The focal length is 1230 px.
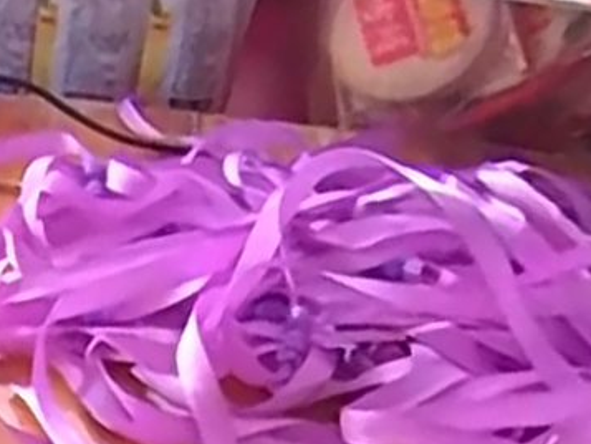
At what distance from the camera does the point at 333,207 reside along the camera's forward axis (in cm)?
43.3

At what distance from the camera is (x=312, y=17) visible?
0.616 m

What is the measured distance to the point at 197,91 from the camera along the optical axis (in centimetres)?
65.8

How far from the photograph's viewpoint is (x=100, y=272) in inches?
15.83

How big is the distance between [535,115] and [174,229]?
25.3 cm

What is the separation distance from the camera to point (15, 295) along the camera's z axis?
0.394 m

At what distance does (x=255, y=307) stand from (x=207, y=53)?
0.879 ft

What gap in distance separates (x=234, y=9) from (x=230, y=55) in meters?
0.031

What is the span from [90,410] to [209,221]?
0.316ft

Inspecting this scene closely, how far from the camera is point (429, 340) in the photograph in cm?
39.3

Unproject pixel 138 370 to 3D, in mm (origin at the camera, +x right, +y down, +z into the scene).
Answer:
(-48, 46, 376)

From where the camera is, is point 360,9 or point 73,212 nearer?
point 73,212

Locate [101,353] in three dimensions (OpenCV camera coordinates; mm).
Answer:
(-60, 41, 381)

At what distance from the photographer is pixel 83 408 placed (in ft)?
1.189

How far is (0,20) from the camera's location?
60.7 centimetres

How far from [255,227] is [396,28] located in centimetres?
21.4

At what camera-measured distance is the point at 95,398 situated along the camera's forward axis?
364 millimetres

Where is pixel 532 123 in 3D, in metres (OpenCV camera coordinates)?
(0.114, -0.048, 0.625)

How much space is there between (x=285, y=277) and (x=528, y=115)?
259 mm
